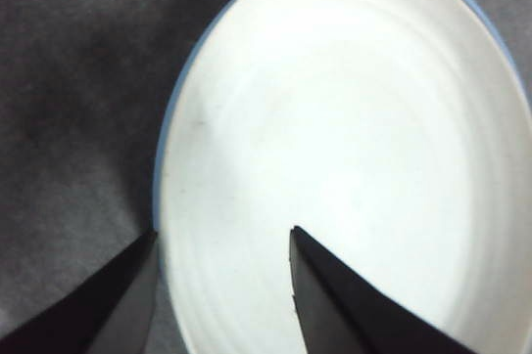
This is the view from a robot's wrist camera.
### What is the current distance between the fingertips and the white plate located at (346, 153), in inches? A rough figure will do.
4 inches.

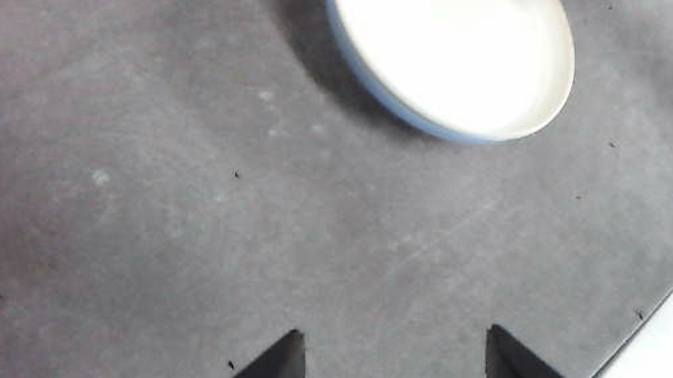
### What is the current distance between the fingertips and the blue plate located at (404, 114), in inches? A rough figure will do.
13 inches.

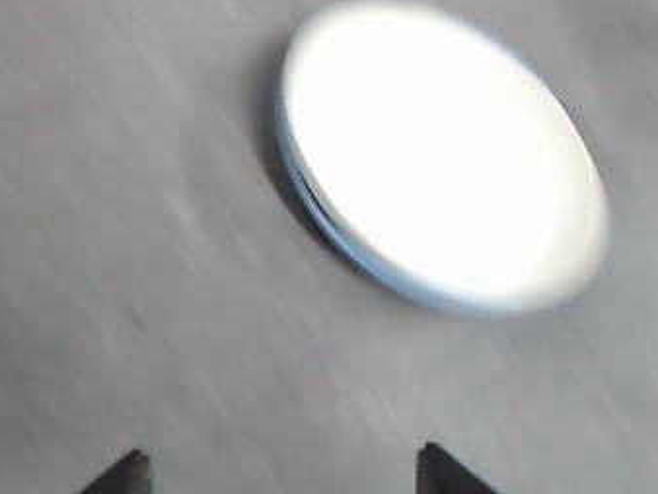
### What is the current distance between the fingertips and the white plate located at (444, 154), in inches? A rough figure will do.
17 inches.

